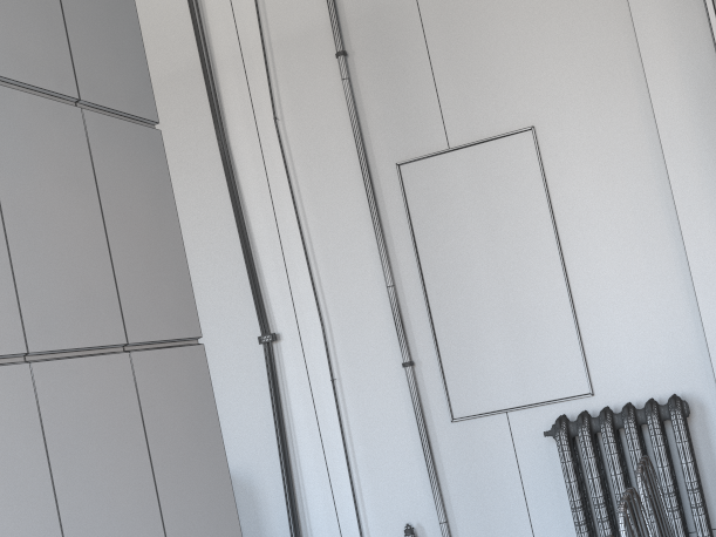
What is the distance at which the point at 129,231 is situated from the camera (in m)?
3.56

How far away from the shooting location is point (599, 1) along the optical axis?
4969 mm

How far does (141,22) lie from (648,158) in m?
2.85

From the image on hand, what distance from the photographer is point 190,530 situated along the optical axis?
3.48 metres

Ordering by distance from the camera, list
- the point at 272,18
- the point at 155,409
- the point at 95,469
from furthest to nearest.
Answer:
the point at 272,18 > the point at 155,409 > the point at 95,469

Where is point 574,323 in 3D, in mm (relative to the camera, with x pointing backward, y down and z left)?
(-4967, 262, -1044)

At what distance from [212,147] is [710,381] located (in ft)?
9.28

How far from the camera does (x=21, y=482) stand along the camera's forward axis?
109 inches

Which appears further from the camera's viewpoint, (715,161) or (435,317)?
(435,317)

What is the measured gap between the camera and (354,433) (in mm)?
5343

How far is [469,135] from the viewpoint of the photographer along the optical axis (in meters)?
5.17

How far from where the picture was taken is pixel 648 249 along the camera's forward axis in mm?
4869

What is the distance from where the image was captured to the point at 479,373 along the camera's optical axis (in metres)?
5.12

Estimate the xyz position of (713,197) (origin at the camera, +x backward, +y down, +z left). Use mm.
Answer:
(-4615, -317, -1589)

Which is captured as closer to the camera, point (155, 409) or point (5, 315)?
point (5, 315)

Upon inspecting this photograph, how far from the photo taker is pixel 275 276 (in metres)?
5.51

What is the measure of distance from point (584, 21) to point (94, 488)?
128 inches

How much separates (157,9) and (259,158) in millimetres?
1037

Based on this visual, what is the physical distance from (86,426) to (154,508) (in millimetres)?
406

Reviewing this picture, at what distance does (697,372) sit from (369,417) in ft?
5.37

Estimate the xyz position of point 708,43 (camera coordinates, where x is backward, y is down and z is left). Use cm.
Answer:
(-464, -100, -157)

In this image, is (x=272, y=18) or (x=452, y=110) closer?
(x=452, y=110)

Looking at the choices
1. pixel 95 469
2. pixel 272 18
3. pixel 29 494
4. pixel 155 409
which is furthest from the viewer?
pixel 272 18
